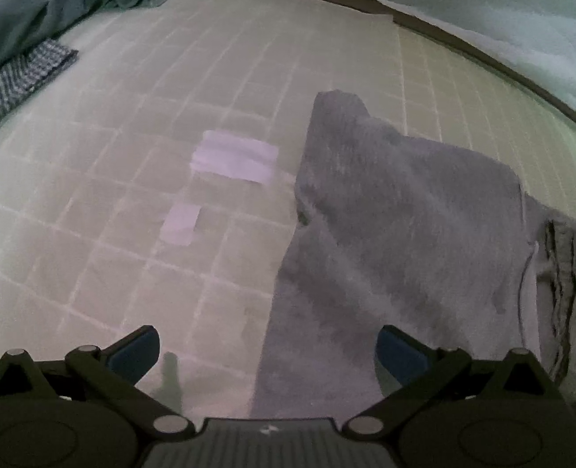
[INFO] the point at <144, 69> depth from viewpoint: 26.6 cm
[INFO] the point at <215, 298> camera range: 17.0 cm
[INFO] far object the point at <509, 247> vs the point at <179, 361>: The point at <509, 247>
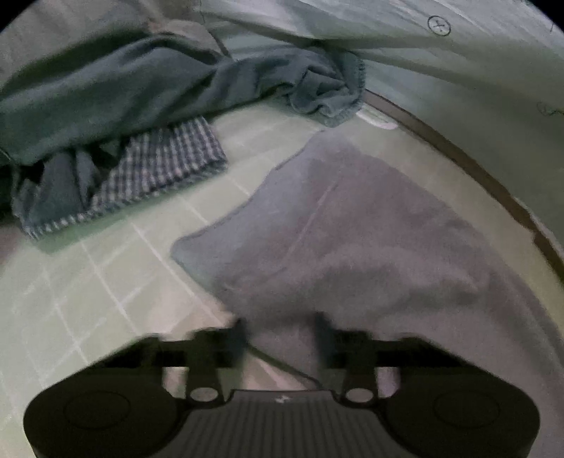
[INFO] the point at <202, 261> depth from viewpoint: 18.9 cm
[INFO] the point at <474, 243> camera range: 25.5 cm
[INFO] far object the point at <200, 283> vs the point at <367, 243>: The point at <367, 243>
